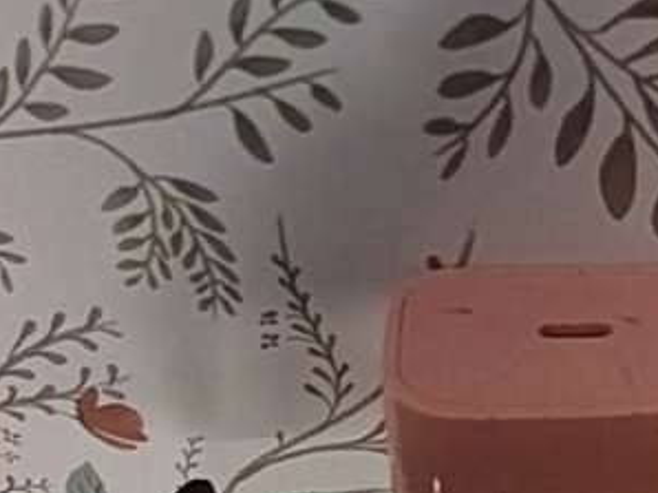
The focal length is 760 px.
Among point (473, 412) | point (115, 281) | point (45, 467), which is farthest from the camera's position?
point (45, 467)

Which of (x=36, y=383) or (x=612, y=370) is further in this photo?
(x=36, y=383)

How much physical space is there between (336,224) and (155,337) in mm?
34

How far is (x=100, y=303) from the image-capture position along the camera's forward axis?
106 millimetres

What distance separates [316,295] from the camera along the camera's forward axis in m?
0.100

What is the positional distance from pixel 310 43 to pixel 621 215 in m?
0.043

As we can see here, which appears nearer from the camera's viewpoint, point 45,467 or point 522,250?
point 522,250

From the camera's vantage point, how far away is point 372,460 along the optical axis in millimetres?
114

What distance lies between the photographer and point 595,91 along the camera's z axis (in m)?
0.080

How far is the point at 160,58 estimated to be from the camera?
0.282 ft

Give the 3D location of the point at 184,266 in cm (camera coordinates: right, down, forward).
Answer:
(-1.9, 0.3, 10.0)

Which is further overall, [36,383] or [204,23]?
[36,383]

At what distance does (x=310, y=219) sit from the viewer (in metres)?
0.094

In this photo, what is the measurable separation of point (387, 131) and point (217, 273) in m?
0.031

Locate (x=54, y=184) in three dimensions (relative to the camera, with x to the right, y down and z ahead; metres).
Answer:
(-0.037, -0.007, 0.097)

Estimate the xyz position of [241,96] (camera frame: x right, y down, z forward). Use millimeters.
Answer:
(-10, -17, 87)

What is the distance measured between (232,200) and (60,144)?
24mm

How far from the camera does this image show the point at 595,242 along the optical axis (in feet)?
0.294

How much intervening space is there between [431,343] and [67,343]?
5.9 centimetres

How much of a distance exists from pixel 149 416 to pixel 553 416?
68 mm

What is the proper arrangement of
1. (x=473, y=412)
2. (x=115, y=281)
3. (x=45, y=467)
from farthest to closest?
(x=45, y=467), (x=115, y=281), (x=473, y=412)

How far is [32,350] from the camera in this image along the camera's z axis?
0.114 m

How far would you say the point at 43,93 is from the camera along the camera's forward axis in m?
0.091
